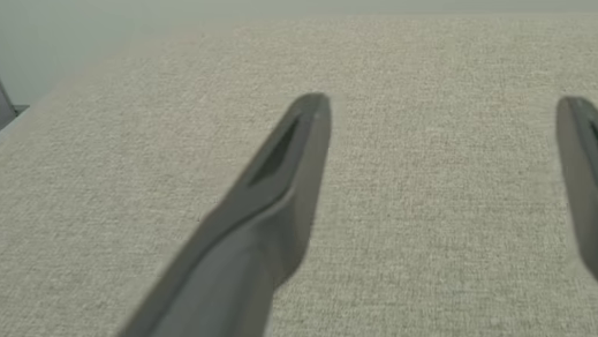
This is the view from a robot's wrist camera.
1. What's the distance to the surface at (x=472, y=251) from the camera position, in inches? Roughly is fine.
10 in
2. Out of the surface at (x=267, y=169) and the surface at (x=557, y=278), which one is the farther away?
the surface at (x=557, y=278)
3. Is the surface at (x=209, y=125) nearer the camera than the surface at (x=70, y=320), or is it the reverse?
the surface at (x=70, y=320)
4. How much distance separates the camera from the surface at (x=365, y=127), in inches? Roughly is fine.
13 in
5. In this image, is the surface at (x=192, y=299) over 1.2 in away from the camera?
yes
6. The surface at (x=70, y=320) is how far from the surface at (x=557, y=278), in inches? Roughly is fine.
8 in
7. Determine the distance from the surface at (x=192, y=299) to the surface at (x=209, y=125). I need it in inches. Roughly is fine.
12 in
